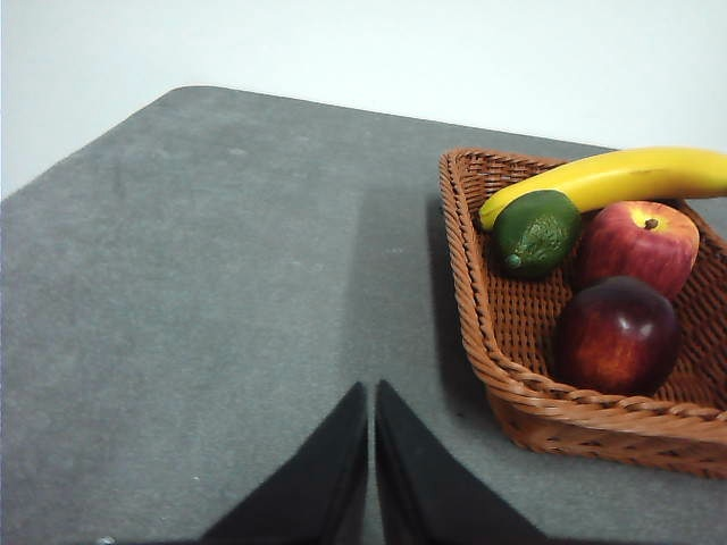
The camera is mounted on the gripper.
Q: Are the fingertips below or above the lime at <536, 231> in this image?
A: Below
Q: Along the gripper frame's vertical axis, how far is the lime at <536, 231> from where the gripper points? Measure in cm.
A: 2.4 centimetres down
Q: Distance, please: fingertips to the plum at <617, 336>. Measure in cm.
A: 17.9 centimetres
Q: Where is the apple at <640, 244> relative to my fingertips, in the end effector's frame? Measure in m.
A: 0.163 metres to the right; 0.024 metres down; 0.198 metres forward
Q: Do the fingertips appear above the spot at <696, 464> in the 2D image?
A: Yes
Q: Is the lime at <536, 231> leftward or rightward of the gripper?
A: Right
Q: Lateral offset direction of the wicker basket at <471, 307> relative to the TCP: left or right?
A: Right
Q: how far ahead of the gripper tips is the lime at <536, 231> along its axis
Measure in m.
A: 0.230 metres
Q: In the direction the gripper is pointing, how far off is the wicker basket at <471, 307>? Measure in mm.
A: 125 millimetres
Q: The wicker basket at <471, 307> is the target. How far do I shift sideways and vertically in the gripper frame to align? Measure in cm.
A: 4.8 centimetres to the right; 3.3 centimetres down
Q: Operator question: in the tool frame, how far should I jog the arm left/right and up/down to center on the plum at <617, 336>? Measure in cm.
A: 12.0 centimetres to the right; 4.8 centimetres down
